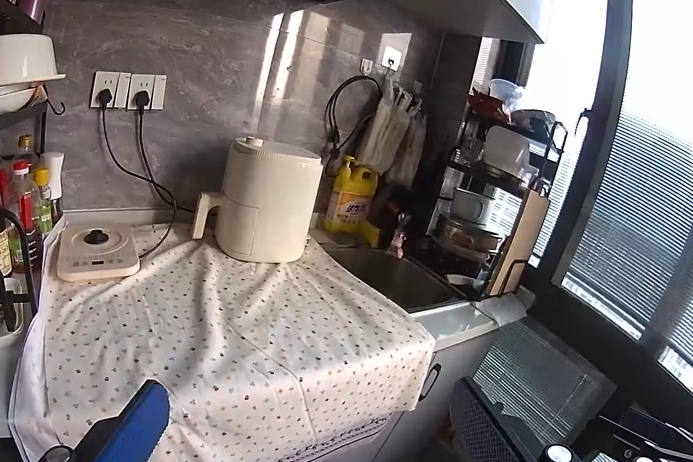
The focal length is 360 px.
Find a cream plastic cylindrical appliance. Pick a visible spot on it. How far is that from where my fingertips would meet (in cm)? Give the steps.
Where the fingertips would meet: pixel (306, 375), depth ≈ 13.1 cm
Cream plastic cylindrical appliance: pixel (264, 203), depth ≈ 73.1 cm
Ahead = object depth − fingertip depth = 73.1 − 13.1 = 60.0 cm
Right of the fingertips ≈ -8.8 cm
Down from the fingertips ≈ -20.1 cm
Distance = √(ahead² + right² + down²) = √(60.0² + (-8.8)² + (-20.1)²) = 63.9 cm
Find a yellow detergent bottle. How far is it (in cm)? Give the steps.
Pixel: (354, 185)
Edge pixels: (338, 231), (362, 166)
Span in the image = √((362 − 338)² + (231 − 166)²) = 69 px
Physical span ≈ 21.6 cm
Depth = focal length × physical span ÷ span in the image = 360 × 21.6 ÷ 69 = 112.7 cm
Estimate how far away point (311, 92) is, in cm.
89.5
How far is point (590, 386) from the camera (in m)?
0.792
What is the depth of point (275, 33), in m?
0.748
